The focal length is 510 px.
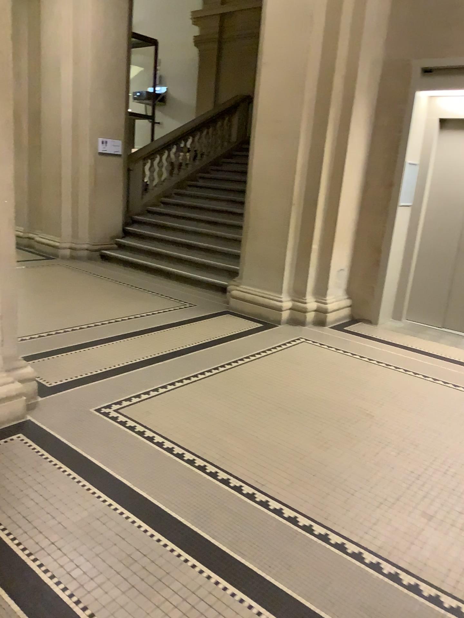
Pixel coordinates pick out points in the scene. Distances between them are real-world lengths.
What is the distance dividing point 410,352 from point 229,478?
109 inches

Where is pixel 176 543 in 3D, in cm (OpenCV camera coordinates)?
(-22, 99, 210)

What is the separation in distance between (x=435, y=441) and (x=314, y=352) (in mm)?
1536

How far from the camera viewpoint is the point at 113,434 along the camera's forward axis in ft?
9.50

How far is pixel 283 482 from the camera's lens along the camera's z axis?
258cm

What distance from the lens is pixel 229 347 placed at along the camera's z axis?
4.48 metres

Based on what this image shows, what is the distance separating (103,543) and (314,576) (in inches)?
33.1

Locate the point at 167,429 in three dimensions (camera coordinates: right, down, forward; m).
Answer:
(-0.38, 0.75, 3.01)

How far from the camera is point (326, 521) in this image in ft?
7.62

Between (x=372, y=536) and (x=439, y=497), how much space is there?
1.80 feet

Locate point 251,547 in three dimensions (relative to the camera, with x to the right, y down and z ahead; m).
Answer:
(0.08, 1.01, 2.12)

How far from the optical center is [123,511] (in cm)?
226

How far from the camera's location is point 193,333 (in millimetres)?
4758

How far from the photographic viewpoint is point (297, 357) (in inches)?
172

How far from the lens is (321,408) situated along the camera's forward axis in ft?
11.4

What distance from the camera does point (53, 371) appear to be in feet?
11.9

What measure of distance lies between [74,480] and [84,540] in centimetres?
42

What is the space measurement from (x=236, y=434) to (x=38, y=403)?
123 centimetres
